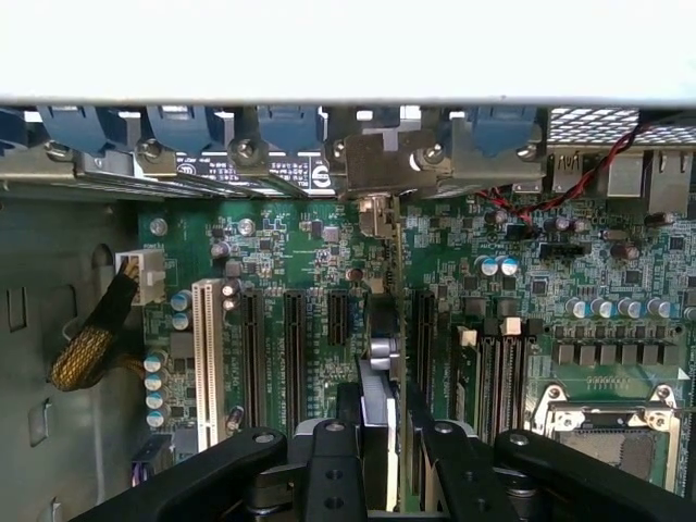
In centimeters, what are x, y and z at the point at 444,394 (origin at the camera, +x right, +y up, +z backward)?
(4.8, -6.4, -21.2)

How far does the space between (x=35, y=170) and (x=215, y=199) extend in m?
0.110

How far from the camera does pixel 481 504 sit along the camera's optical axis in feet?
0.238

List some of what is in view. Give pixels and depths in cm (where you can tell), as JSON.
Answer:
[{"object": "green motherboard", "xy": [294, 256], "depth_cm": 20.5}, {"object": "gpu", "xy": [378, 327]}]

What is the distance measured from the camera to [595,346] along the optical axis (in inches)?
8.10

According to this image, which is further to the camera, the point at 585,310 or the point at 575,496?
the point at 585,310

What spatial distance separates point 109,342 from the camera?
143 millimetres

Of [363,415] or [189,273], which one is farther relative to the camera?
[189,273]

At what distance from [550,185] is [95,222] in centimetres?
19.7

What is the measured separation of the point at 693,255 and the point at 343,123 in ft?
0.680

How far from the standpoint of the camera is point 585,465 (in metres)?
0.088

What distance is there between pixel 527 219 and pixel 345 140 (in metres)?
0.121

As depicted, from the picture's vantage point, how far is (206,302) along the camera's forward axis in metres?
0.194

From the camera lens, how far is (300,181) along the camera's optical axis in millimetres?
203

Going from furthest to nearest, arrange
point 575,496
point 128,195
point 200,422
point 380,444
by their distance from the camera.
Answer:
point 200,422
point 128,195
point 380,444
point 575,496

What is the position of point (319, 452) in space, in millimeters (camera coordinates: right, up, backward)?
(-6, -41, -93)

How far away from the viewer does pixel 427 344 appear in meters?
0.205

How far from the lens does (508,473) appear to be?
0.307 feet
